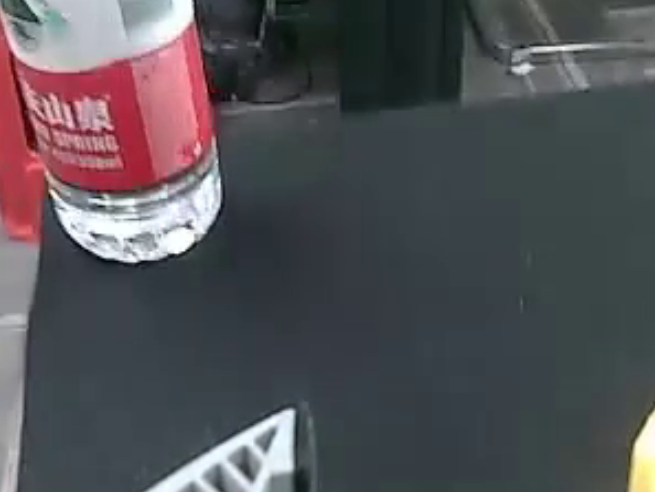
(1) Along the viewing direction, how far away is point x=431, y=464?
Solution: 0.276 m
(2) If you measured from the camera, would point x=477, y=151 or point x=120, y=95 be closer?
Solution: point x=120, y=95
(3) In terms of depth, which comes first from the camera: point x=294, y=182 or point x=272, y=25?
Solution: point x=294, y=182
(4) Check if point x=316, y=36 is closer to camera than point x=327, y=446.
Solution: nope
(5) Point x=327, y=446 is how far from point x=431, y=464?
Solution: 0.030 m
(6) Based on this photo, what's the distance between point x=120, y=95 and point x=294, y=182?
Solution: 0.081 m
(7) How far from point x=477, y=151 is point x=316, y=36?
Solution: 1.427 m
